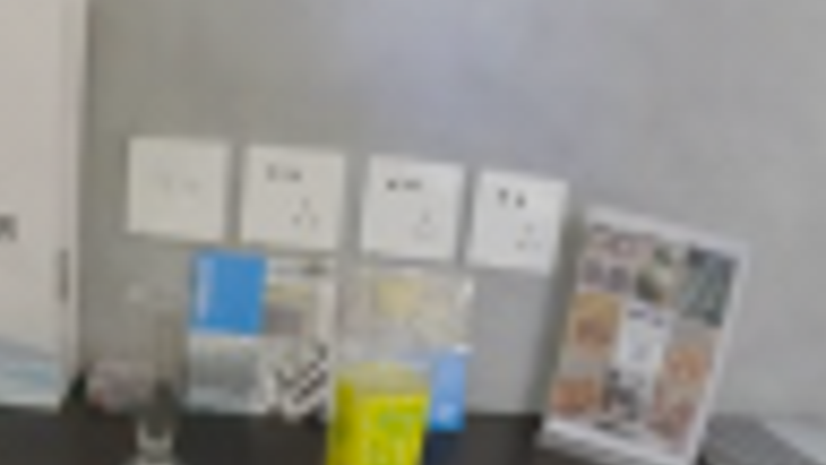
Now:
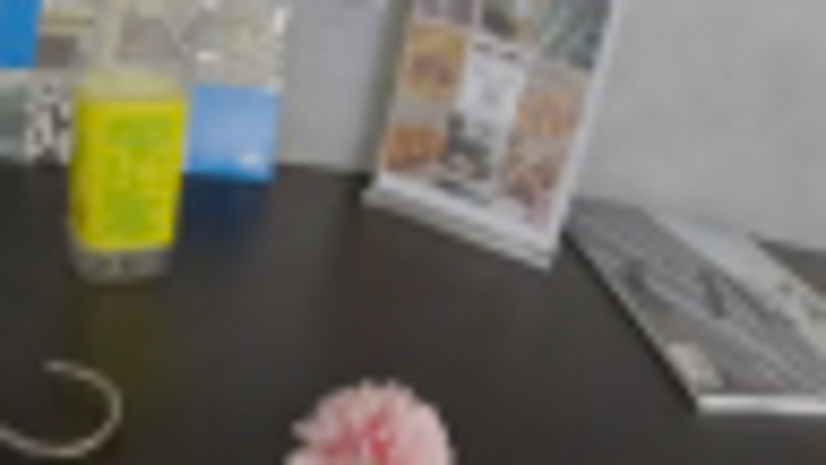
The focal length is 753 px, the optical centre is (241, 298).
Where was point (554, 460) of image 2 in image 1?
out of view
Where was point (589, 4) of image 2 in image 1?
[718, 270]
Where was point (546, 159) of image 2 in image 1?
[684, 399]
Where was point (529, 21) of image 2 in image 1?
[671, 288]
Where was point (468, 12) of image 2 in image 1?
[622, 283]
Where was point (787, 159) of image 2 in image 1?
out of view
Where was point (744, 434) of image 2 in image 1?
out of view
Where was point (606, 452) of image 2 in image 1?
out of view
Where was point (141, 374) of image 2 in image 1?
out of view
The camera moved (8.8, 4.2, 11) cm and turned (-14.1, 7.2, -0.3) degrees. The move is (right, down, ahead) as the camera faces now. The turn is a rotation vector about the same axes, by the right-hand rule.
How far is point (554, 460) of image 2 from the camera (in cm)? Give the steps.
In image 1: out of view, so can't triangulate
Estimated depth ≈ 32.5 cm
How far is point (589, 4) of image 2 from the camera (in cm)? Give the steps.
In image 1: (718, 270)
Lens distortion: too large to triangulate
Estimated depth ≈ 43.9 cm
